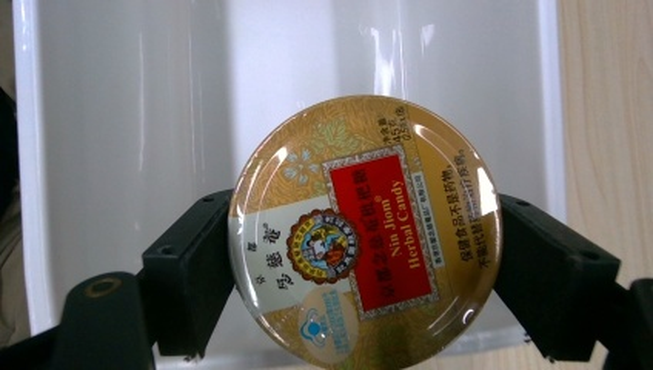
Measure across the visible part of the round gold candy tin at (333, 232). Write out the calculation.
True size ~ 5.7 cm
Edges: (230, 232), (501, 232)
Size in the image = 501 - 230 = 271 px
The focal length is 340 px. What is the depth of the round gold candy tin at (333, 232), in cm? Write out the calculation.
Depth = focal length * true size / size in the image = 340 * 5.7 / 271 = 7.2 cm
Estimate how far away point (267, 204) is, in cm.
6.8
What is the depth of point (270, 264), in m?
0.068
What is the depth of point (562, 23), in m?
0.261
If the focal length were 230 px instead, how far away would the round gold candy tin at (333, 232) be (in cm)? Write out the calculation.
Depth = focal length * true size / size in the image = 230 * 5.7 / 271 = 4.8 cm
